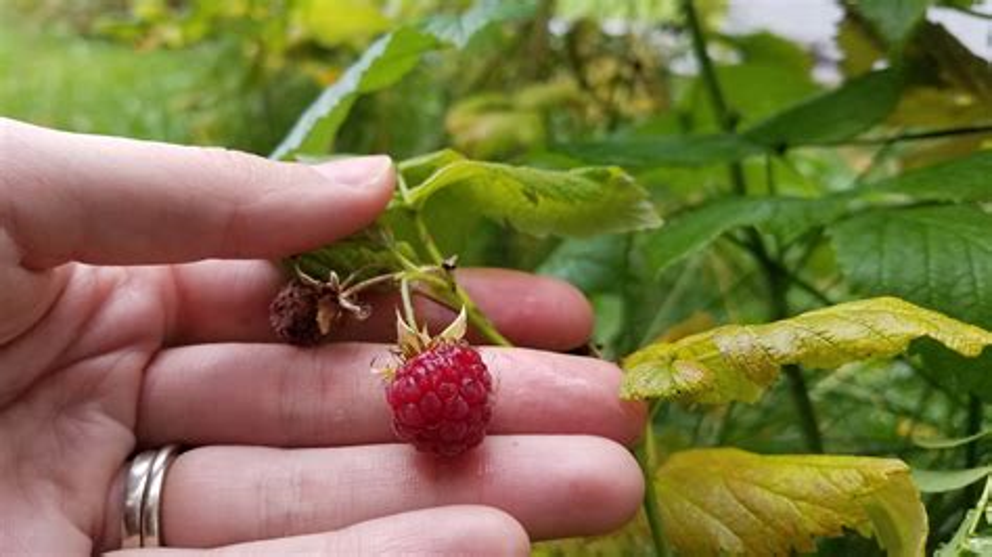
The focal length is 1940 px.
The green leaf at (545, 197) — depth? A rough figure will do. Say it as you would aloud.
three hundred twenty-three millimetres

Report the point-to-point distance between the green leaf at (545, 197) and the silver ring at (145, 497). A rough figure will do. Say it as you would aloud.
eighty-three millimetres

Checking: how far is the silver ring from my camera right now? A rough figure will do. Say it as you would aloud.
three hundred twenty-three millimetres

